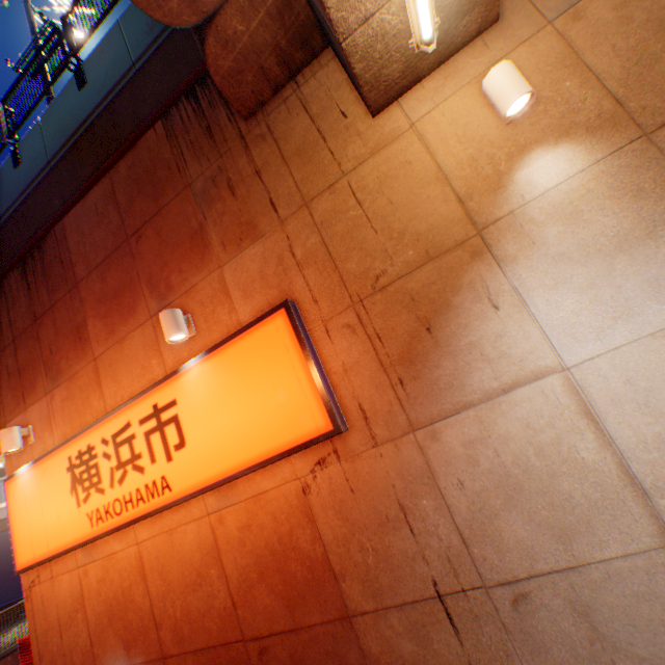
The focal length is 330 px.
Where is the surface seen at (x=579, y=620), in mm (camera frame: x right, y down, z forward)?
(2057, 2403, 2771)

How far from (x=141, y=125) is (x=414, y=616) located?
8102 mm

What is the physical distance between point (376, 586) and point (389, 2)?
5.53 m

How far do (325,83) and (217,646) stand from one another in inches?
287

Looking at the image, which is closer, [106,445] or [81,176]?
[106,445]

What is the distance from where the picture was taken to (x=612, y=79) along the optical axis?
3.00m

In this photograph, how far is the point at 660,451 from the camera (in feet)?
8.71

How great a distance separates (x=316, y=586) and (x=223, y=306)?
11.8 feet

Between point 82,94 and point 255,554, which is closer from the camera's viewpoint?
point 255,554

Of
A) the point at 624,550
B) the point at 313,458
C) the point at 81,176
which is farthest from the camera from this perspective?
the point at 81,176

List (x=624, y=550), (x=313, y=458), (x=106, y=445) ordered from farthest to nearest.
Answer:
(x=106, y=445) → (x=313, y=458) → (x=624, y=550)

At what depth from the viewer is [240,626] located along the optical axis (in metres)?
4.09

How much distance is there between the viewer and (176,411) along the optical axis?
4.57 m

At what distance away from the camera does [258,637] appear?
397cm

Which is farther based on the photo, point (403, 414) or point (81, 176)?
point (81, 176)

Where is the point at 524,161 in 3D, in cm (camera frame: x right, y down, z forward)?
(187, -167, 324)

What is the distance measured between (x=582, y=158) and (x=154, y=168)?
19.3 ft

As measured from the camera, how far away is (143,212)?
551 centimetres

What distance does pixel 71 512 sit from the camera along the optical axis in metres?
5.30

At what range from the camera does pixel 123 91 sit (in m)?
6.16

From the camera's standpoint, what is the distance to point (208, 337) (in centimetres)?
470

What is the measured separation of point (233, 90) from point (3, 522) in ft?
114

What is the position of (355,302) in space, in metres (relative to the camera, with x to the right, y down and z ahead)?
(0.27, -0.34, 3.83)
